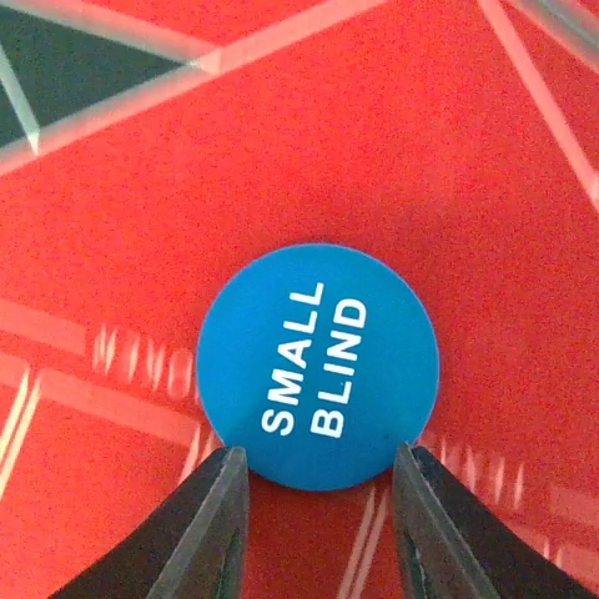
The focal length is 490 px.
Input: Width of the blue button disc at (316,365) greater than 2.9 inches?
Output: Nope.
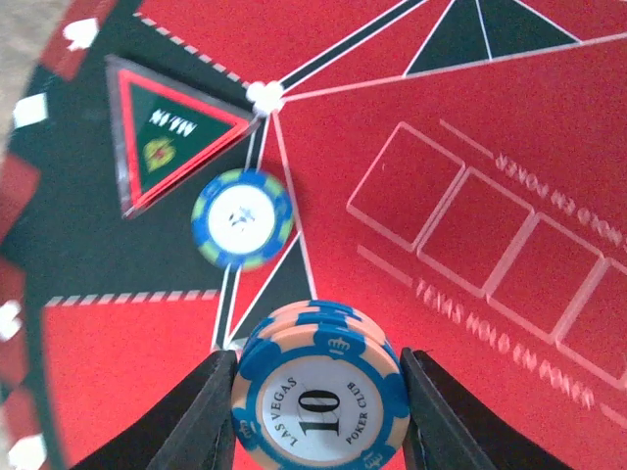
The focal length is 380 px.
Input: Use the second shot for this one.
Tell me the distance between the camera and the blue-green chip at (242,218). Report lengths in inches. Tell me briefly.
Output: Close to 6.1 inches.
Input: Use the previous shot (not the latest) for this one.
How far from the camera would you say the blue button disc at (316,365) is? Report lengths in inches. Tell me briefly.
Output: 3.7 inches, roughly.
